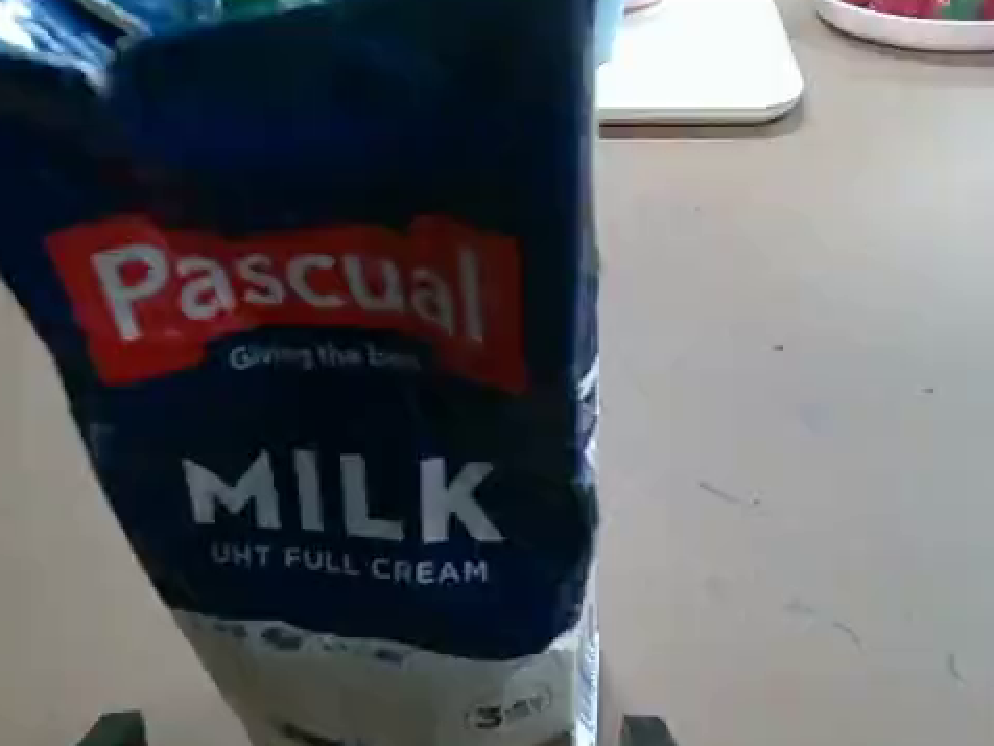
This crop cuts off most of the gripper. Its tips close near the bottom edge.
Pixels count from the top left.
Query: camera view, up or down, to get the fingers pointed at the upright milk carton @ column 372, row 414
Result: Up
